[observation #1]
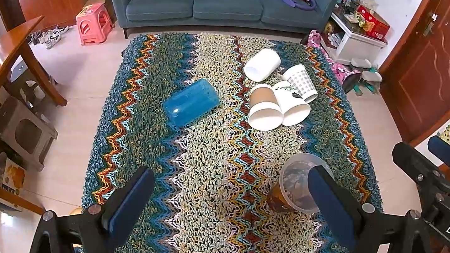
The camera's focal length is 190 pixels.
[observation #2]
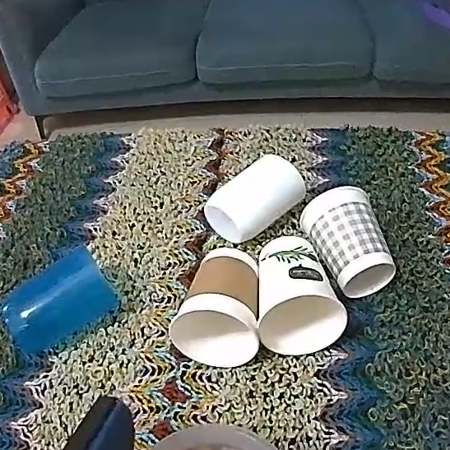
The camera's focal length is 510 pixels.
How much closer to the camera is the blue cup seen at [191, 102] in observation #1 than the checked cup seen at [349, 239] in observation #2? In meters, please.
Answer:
0.074 m.
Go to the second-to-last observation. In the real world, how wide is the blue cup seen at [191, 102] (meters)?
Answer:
0.066 m.
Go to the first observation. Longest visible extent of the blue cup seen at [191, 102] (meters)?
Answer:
0.105 m.
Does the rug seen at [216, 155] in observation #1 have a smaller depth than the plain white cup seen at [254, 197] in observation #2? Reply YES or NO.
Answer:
YES.
